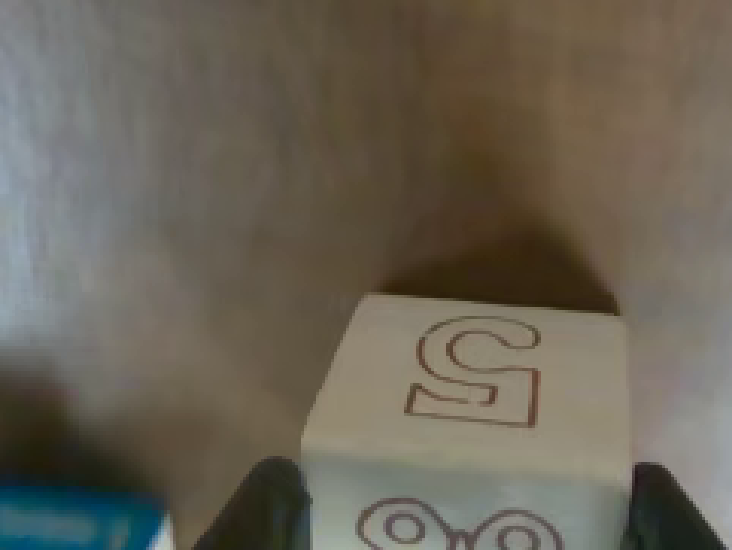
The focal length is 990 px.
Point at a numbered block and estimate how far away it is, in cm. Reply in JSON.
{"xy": [463, 448], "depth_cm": 9.0}
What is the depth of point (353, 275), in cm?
11.6
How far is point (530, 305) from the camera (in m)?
0.115
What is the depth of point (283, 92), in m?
0.109
